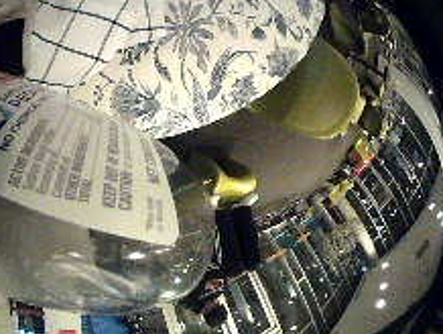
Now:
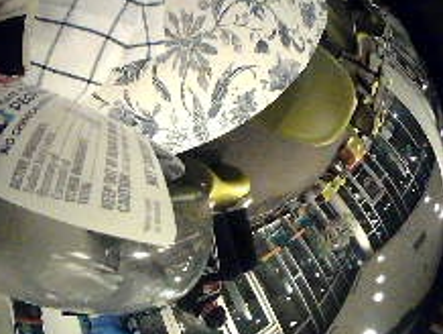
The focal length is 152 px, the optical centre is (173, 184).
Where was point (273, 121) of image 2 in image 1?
[277, 114]
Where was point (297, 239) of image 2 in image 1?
[303, 242]
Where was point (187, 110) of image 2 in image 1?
[187, 90]
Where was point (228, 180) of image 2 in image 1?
[234, 176]
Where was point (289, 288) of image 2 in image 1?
[292, 291]
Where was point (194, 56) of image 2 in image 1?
[192, 39]
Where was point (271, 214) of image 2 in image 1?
[277, 215]
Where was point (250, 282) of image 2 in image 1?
[254, 283]
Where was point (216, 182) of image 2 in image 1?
[221, 177]
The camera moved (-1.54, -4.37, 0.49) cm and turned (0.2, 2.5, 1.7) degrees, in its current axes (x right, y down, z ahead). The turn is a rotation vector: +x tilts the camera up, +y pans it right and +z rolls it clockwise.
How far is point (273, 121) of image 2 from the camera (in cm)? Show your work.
Match in image 1: (277, 114)
Lens distortion: too large to triangulate
Depth ≈ 59.6 cm
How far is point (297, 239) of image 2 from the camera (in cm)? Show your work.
Match in image 1: (303, 242)
Lens distortion: too large to triangulate
Depth ≈ 291.0 cm
